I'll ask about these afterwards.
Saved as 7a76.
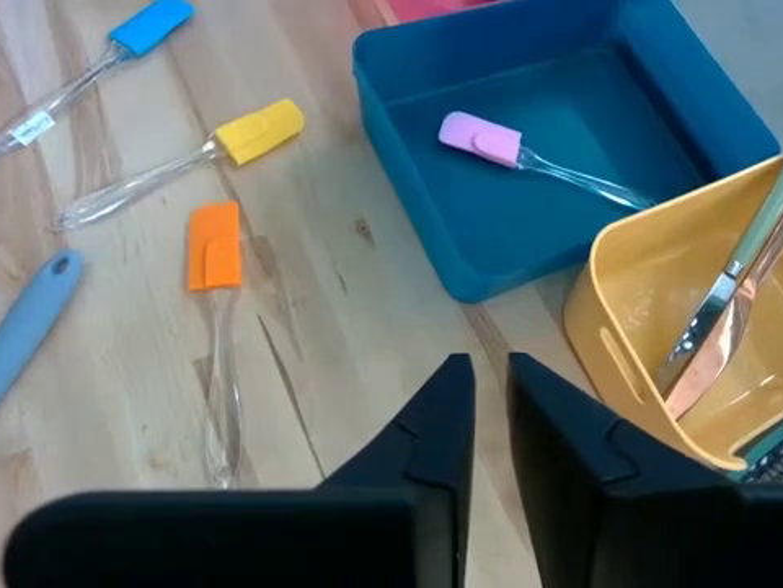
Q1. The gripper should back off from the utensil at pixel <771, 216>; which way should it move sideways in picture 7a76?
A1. Left

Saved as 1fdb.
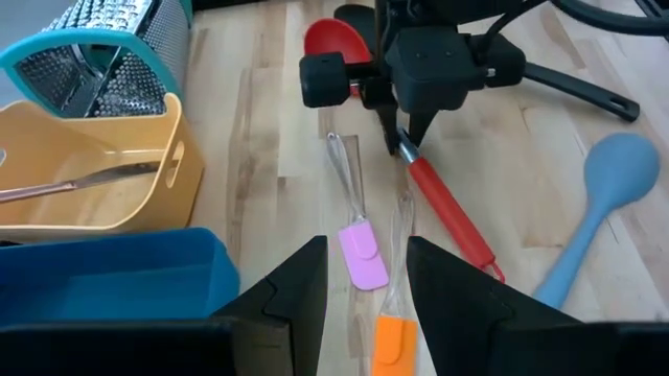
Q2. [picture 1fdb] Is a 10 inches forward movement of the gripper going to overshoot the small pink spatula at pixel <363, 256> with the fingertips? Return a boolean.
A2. True

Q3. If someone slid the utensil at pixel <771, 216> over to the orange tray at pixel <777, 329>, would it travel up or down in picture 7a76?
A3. Down

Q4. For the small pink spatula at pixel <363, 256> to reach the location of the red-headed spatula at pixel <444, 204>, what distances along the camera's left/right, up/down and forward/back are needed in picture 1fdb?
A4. 2.8 inches to the right, 1.8 inches up, 0.1 inches forward

